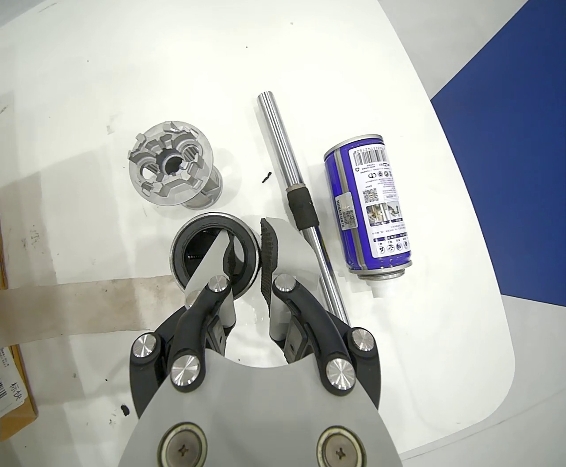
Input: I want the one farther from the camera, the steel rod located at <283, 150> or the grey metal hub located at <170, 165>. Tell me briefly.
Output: That's the steel rod.
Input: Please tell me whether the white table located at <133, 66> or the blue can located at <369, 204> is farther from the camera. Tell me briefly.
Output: The white table lies farther out.
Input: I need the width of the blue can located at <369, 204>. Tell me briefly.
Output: 43 mm, roughly.
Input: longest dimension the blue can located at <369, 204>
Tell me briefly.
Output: Somewhere around 96 mm.
